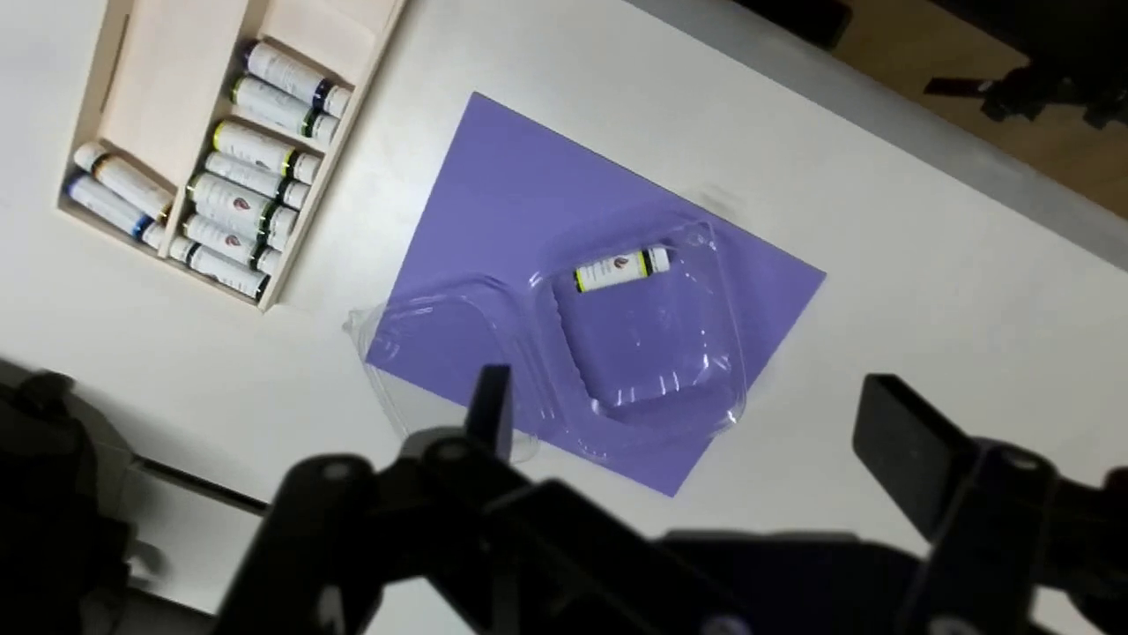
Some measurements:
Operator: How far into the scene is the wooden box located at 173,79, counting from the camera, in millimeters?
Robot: 495 mm from the camera.
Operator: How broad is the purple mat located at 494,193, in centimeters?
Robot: About 33.0 cm, judging by the image.
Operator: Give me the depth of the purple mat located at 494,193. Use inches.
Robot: That's 20.8 in.
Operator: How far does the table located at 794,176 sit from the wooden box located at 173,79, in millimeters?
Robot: About 490 mm, straight-line.
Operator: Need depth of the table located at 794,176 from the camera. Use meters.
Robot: 0.521 m or so.
